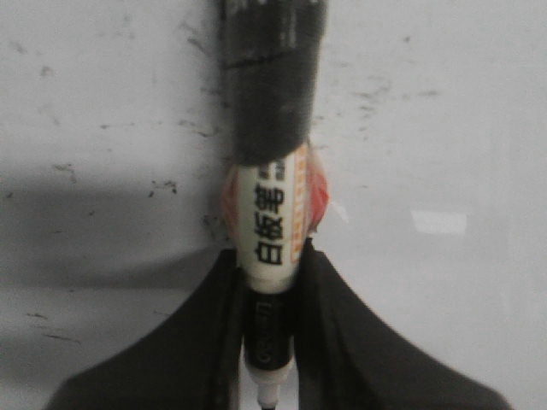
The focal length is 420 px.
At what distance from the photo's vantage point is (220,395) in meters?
0.065

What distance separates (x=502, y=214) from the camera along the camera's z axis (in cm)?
12.2

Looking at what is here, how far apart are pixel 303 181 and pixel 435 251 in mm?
59

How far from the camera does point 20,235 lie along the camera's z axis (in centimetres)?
12.9

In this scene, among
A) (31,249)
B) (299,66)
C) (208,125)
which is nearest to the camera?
(299,66)

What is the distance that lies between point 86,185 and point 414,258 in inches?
3.95

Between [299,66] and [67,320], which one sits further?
[67,320]

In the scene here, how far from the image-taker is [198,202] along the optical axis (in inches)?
4.80

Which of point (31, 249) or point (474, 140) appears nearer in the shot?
point (474, 140)

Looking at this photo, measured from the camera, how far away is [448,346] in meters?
0.152

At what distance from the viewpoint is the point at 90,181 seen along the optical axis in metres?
0.119

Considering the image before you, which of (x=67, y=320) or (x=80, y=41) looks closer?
(x=80, y=41)

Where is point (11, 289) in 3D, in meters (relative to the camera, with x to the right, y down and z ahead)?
(-0.087, 0.034, 0.140)

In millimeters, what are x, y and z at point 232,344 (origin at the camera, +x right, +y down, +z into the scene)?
(-8, 32, 85)

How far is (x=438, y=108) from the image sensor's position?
10.7 cm

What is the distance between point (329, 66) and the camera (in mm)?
102

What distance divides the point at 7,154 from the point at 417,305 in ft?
0.435

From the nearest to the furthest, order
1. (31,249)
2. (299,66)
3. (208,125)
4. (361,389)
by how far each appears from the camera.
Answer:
(361,389) < (299,66) < (208,125) < (31,249)

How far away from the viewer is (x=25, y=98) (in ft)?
0.349

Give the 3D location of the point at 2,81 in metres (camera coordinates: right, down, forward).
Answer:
(-0.067, -0.026, 0.104)

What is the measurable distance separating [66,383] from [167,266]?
7.7 centimetres

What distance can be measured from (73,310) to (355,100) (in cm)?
11.7

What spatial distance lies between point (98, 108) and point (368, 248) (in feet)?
0.284
